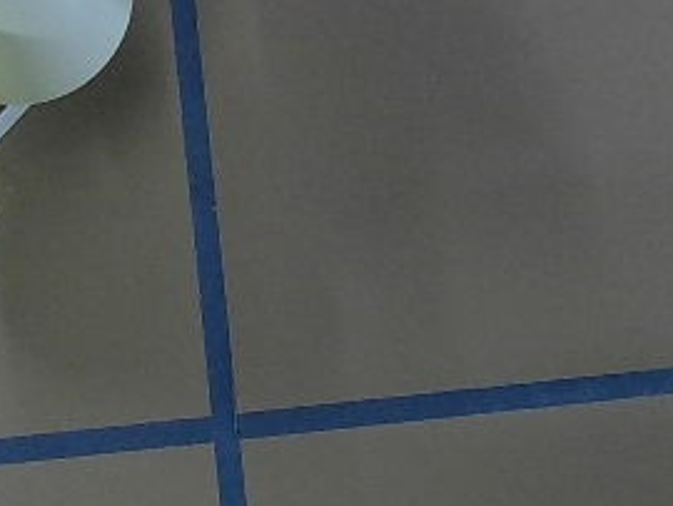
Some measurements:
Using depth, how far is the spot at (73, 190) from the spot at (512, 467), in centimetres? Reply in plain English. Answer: Straight-line distance, the spot at (73, 190) to the spot at (512, 467): 19.6cm.
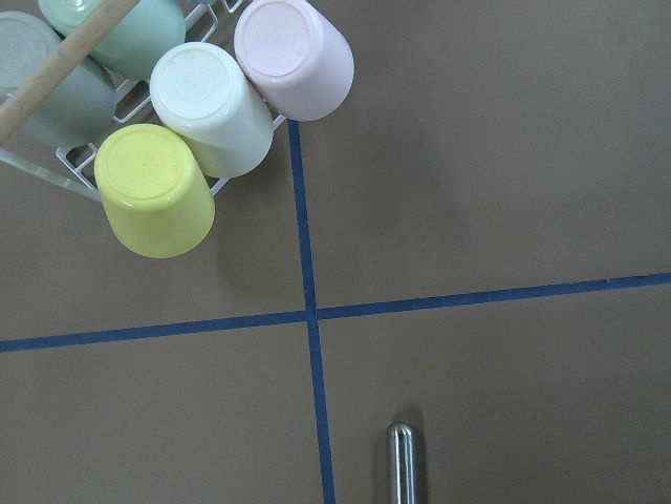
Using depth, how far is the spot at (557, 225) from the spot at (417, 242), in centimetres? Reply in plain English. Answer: Straight-line distance, the spot at (557, 225) to the spot at (417, 242): 12.7cm.
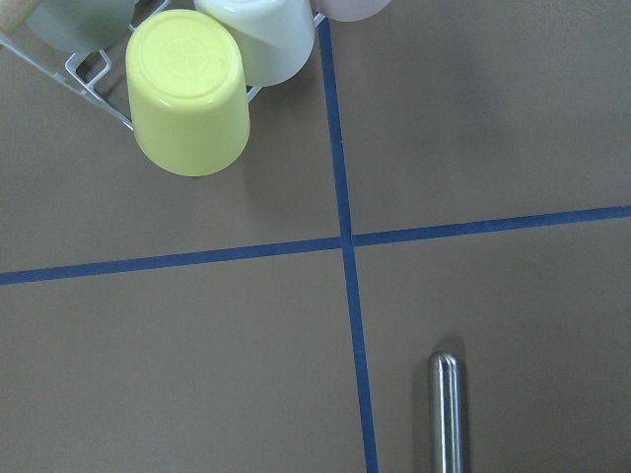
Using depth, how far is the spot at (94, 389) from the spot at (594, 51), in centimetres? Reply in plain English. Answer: Straight-line distance, the spot at (94, 389) to the spot at (594, 51): 50.5cm.
